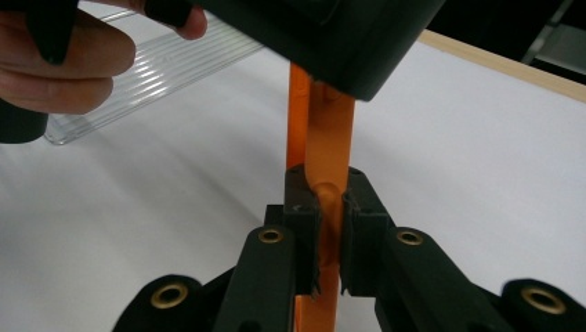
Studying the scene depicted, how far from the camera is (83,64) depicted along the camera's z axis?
0.375 feet

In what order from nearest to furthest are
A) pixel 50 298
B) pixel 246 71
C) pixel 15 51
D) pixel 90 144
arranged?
pixel 15 51
pixel 50 298
pixel 90 144
pixel 246 71

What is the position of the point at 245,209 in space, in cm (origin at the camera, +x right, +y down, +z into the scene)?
(-3.0, 2.8, 19.3)

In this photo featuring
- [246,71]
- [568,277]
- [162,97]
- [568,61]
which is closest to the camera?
[568,277]

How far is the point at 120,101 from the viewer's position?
259 mm

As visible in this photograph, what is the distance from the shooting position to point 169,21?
13.8 centimetres

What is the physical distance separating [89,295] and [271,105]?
0.185 m

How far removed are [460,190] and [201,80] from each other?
0.788 ft

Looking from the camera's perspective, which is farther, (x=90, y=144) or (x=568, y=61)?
(x=568, y=61)

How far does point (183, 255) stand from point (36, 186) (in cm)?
11.6

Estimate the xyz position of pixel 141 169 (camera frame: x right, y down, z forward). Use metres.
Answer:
(-0.106, 0.003, 0.211)

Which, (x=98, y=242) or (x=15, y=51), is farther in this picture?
(x=98, y=242)

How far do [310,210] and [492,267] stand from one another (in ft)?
0.526

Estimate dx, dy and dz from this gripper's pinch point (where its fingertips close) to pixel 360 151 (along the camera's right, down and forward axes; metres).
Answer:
(0.043, -0.018, 0.121)

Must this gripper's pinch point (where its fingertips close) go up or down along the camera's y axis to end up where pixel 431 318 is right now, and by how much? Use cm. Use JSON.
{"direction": "down", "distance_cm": 1.7}

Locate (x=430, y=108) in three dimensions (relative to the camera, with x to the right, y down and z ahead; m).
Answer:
(0.127, -0.053, 0.276)

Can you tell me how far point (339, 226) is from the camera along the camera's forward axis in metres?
0.081

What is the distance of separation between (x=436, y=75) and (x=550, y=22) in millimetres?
1392

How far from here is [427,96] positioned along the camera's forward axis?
0.948ft

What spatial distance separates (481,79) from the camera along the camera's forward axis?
12.41 inches

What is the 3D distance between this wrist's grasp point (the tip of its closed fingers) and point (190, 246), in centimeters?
10.1

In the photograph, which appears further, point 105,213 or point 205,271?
point 105,213

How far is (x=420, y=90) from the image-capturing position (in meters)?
0.295

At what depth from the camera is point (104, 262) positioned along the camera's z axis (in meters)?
0.166

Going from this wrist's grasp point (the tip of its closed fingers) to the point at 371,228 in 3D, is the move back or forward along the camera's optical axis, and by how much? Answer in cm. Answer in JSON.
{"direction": "back", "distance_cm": 4.1}

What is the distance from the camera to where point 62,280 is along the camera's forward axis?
158 millimetres

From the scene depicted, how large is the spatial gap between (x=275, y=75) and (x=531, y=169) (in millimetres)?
231
